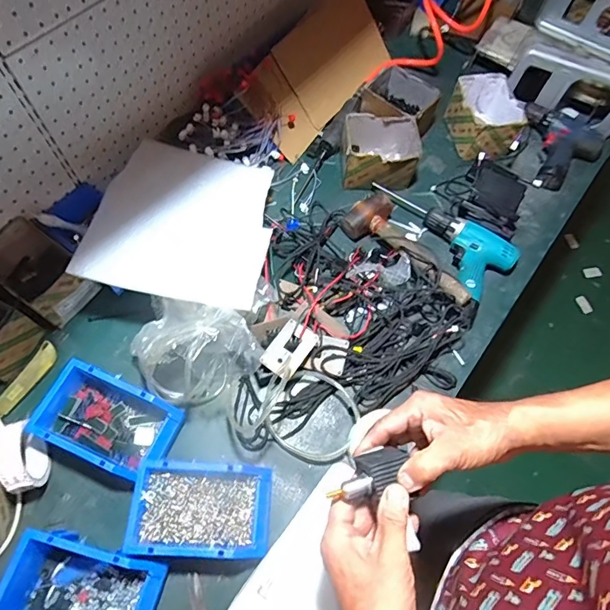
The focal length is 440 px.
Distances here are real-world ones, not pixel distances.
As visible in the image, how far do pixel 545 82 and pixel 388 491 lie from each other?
96.7 cm

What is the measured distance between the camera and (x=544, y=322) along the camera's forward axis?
1620mm

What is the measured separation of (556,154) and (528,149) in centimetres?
5.9

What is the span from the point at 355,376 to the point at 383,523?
351 millimetres

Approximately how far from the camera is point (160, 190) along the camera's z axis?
2.521 ft

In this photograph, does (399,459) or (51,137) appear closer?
(399,459)

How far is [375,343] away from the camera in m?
0.748

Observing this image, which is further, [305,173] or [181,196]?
[305,173]

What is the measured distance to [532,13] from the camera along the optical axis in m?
1.133

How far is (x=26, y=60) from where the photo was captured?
23.02 inches

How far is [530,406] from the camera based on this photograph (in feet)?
1.311

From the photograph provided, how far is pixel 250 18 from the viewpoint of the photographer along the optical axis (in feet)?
2.876

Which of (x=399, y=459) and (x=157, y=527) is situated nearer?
(x=399, y=459)

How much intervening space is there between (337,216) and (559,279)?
1255 mm

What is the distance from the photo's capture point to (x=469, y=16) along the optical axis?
1.132 m

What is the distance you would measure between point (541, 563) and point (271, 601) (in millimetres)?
322

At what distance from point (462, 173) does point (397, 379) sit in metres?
0.495

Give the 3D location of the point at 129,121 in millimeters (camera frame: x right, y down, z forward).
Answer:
(-317, -333, 789)

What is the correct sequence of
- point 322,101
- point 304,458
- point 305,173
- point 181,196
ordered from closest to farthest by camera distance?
point 304,458
point 181,196
point 305,173
point 322,101

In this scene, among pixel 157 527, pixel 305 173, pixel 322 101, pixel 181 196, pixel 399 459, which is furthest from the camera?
pixel 322 101

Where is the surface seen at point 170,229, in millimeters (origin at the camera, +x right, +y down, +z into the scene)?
(-230, -130, 744)

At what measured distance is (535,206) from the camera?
0.912 metres

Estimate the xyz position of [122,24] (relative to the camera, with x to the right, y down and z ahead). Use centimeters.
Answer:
(-27.8, -42.8, 66.3)
